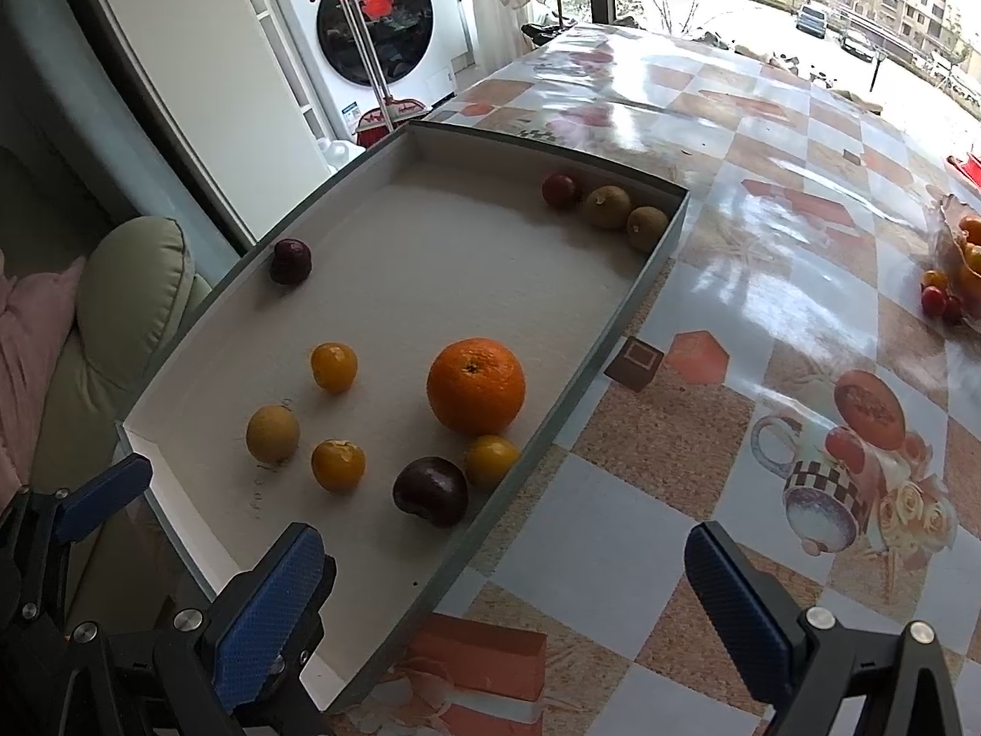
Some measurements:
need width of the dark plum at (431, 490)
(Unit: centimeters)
2.8
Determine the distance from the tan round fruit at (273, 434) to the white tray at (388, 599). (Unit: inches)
3.4
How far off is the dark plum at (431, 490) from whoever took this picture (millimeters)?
154
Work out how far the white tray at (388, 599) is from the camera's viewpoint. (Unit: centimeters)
15.8
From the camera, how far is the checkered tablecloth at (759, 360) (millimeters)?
186
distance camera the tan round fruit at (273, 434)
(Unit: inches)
6.8
